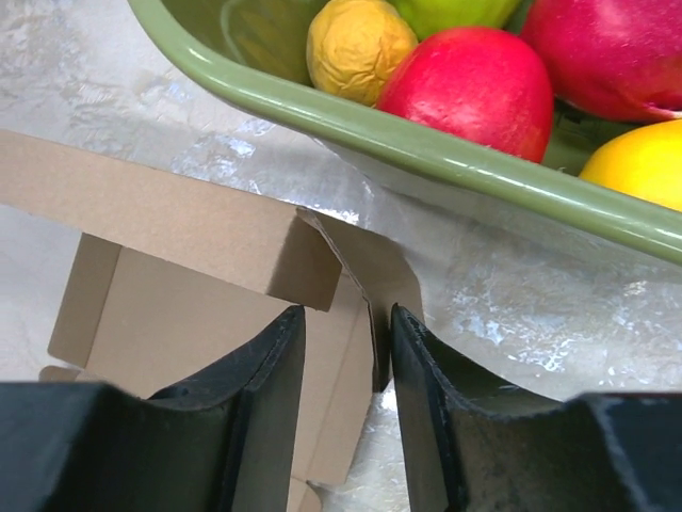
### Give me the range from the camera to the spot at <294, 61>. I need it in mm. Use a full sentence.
In camera coordinates, the spot at <294, 61> has a depth of 215 millimeters.

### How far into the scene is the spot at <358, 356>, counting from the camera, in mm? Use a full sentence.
The spot at <358, 356> has a depth from the camera of 260 millimeters.

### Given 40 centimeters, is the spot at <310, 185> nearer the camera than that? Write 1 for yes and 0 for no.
1

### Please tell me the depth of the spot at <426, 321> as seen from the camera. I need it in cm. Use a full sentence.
The spot at <426, 321> sits 25.3 centimeters from the camera.

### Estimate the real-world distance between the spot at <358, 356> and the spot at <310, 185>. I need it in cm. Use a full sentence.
The spot at <358, 356> and the spot at <310, 185> sit about 11.5 centimeters from each other.

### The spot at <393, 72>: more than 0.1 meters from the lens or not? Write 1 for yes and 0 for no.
1

